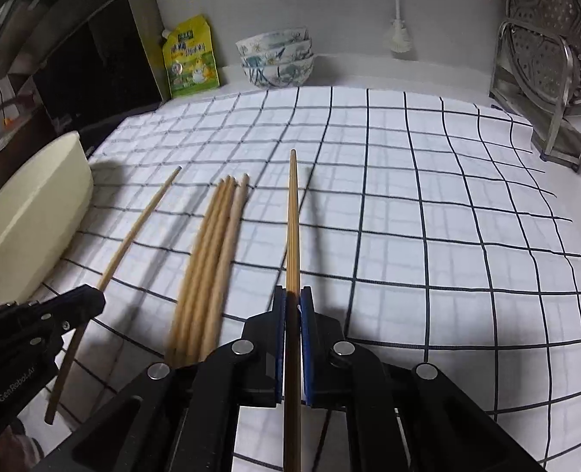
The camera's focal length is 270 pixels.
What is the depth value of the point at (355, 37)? The depth is 36 centimeters.
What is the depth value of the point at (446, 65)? The depth is 34 centimeters.
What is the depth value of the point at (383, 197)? The depth is 20 centimeters.
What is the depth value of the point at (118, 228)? The depth is 23 centimeters.
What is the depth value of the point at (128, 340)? The depth is 15 centimeters.
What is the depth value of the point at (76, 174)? The depth is 22 centimeters.
